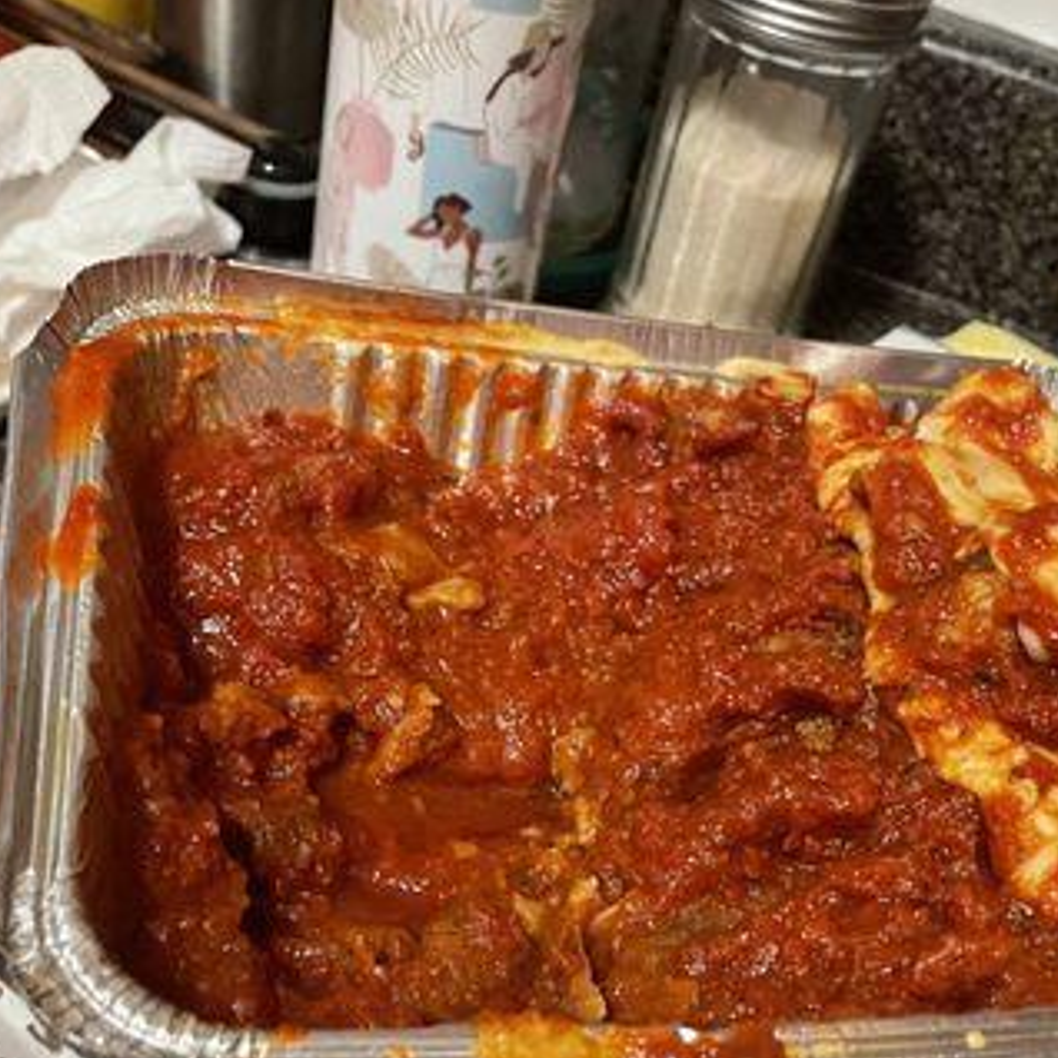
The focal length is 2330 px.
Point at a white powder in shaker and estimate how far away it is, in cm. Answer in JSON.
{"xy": [740, 204], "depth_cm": 62.2}
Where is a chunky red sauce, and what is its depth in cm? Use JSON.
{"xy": [553, 736], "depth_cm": 51.6}
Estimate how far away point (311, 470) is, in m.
0.529
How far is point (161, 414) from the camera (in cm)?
52.9
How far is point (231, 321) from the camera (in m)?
0.532
